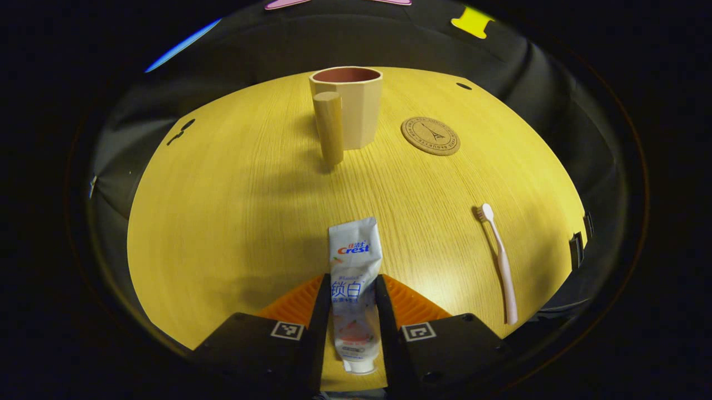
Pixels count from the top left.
Input: I'm trying to figure out how much farther back the coaster at pixel (430,136) is than the toothpaste at pixel (354,278). Any idea?
Output: 109 mm
Input: Estimate the distance that separates the toothpaste at pixel (354,278) and the cup at pixel (350,108).
Output: 168 mm
Input: How far is it from the coaster at pixel (430,136) over to the spot at pixel (261,326)?
Output: 286 mm
Input: Range to the cup at pixel (350,108)?
Output: 152 mm
Input: Relative to the camera, is the spot at pixel (398,231) nearer than the spot at pixel (376,147)?
Output: Yes
